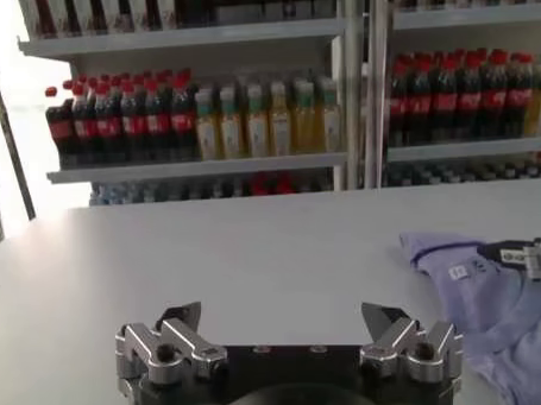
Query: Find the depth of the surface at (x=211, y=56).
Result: 137.4 cm
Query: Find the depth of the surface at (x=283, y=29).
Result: 103.7 cm
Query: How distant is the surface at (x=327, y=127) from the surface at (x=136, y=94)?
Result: 55.4 cm
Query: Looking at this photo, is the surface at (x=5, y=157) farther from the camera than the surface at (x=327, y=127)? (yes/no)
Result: yes
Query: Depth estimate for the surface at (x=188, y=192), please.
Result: 136.9 cm
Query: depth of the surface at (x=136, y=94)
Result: 110.1 cm
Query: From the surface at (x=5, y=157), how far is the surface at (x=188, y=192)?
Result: 105.0 cm
